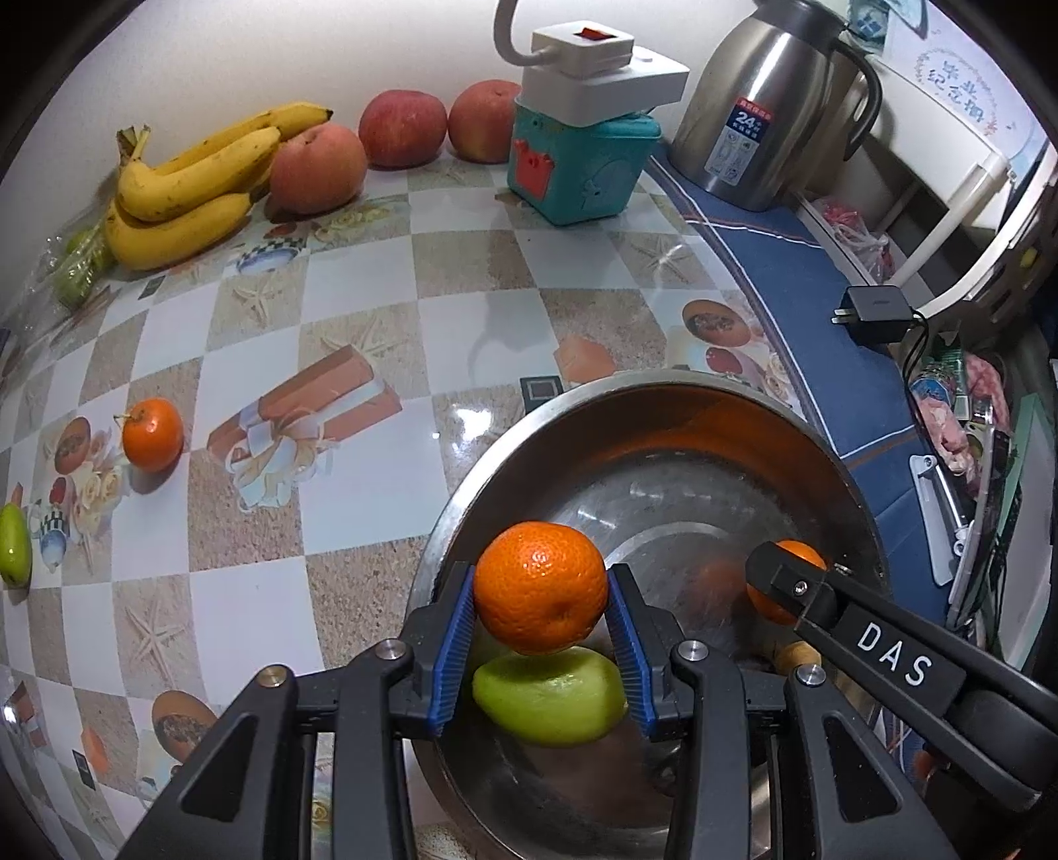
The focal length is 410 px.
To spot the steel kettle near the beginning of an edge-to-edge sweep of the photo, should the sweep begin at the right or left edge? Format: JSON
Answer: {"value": "right"}
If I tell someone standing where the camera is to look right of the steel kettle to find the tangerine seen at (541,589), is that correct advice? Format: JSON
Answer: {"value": "no"}
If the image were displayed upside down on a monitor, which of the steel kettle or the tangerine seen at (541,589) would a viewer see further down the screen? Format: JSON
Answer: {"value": "the steel kettle"}
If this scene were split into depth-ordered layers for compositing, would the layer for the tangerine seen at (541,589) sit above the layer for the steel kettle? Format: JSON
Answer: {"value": "yes"}
